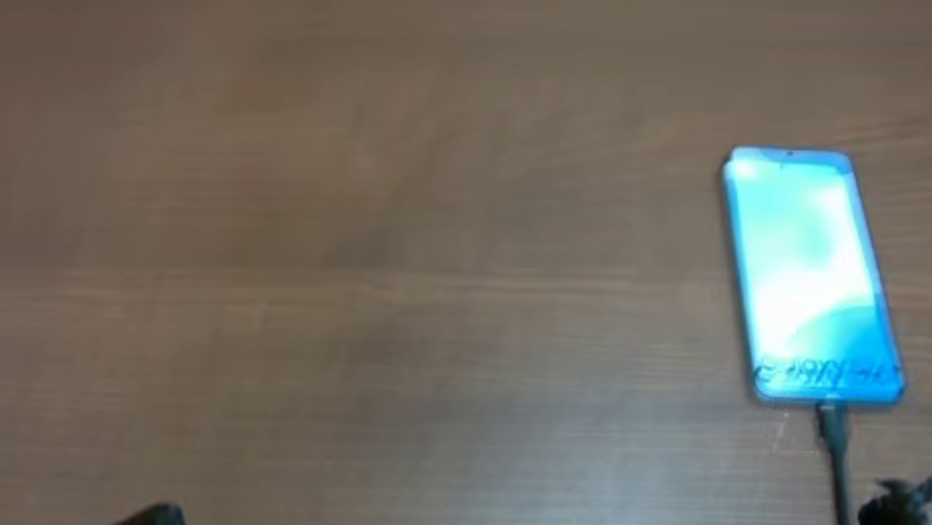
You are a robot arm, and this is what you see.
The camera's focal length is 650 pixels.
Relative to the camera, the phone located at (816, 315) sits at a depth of 341 millimeters.
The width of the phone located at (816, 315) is 79 millimeters.
